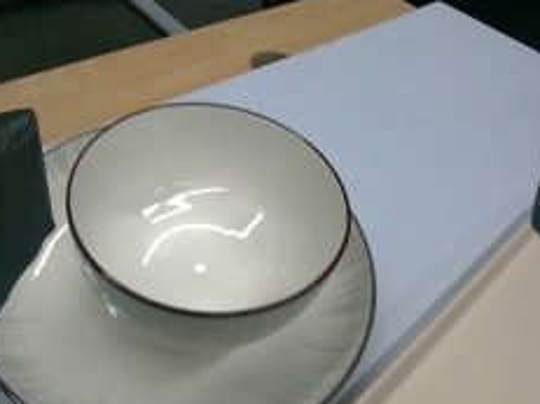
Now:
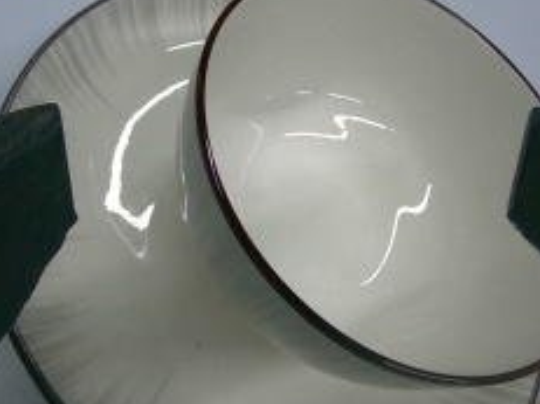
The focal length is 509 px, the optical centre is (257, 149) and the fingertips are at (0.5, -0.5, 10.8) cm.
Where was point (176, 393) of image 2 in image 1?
[114, 400]
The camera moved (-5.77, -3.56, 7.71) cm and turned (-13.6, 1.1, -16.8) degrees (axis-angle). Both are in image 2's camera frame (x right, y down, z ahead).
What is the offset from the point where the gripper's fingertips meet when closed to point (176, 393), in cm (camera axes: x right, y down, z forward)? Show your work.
Match in image 1: (114, 400)
Lens distortion: small
With the camera's turn undone = (114, 400) rotated by (13.6, -1.1, 16.8) degrees = (69, 218)
Parallax in y = 218 − 393 = -175 px
Pixels from centre = 218 − 149 = 69 px
Depth = (focal length × move down − pixels from centre × move ahead) ÷ parallax = (509 × (-3.56) − 69 × 7.71) ÷ (-175) = (-1812.04 − 531.99) ÷ (-175) = -2344.03 ÷ (-175) = 13.4 cm
Right of the camera = (x − centre x) × depth ÷ focal length = (176 − 257) × 13.4 ÷ 509 = -2.1 cm
Down from the camera = (y − centre y) × depth ÷ focal length = (393 − 149) × 13.4 ÷ 509 = 6.4 cm
From the fingertips = (right, down, depth) − fingertips = (-2.1, 6.4, 13.4) − (0.5, -0.5, 10.8) = (-2.6, 6.9, 2.6) cm
Between the fingers? no
